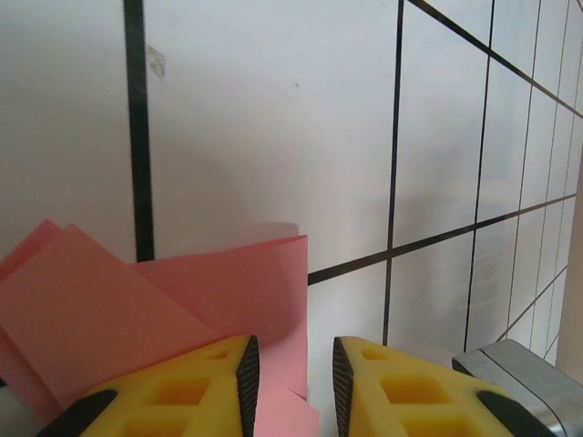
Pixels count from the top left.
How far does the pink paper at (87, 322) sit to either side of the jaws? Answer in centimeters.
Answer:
3.8 cm left, roughly.
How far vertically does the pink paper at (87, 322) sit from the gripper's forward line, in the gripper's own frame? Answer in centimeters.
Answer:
Go 2.7 cm up.
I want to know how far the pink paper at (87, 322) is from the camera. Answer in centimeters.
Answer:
Close to 6.5 cm.
